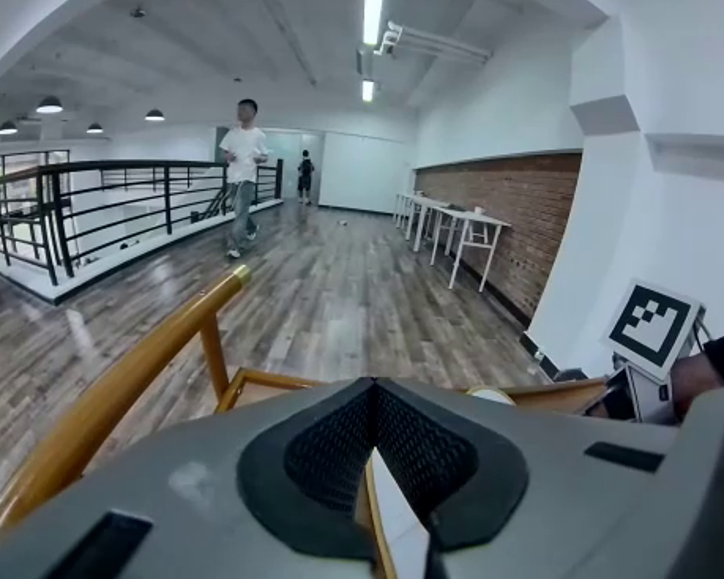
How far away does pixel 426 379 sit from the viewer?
1209 millimetres

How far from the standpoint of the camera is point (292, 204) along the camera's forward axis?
531.1 centimetres

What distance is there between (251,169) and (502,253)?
9.051ft

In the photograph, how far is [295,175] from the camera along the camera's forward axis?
510.1cm

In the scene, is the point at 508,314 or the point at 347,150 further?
the point at 347,150

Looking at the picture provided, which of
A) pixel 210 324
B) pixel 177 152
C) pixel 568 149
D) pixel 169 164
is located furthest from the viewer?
pixel 177 152

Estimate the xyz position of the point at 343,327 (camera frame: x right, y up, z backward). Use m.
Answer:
(-0.123, -0.247, -1.549)

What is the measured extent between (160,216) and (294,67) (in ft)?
13.187

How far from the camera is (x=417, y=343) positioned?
1482 mm

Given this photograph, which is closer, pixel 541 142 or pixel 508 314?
pixel 541 142

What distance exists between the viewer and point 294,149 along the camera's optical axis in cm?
484.8

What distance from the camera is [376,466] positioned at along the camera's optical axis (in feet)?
0.682

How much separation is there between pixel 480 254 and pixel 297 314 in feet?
6.986

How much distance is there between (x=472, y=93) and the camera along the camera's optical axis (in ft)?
7.919

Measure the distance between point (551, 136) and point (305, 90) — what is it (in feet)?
17.131

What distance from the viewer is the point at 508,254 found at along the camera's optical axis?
2.043m

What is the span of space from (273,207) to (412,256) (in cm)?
399.4

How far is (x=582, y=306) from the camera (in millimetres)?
1043

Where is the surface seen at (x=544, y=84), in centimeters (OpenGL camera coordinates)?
(149.6, 163.2, -121.2)

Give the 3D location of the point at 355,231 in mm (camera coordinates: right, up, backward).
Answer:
(-112, 1011, -4037)

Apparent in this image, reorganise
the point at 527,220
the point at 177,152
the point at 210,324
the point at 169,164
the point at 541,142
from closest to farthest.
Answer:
1. the point at 210,324
2. the point at 541,142
3. the point at 527,220
4. the point at 169,164
5. the point at 177,152

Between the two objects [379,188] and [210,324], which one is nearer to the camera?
[210,324]

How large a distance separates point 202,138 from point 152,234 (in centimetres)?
335.2
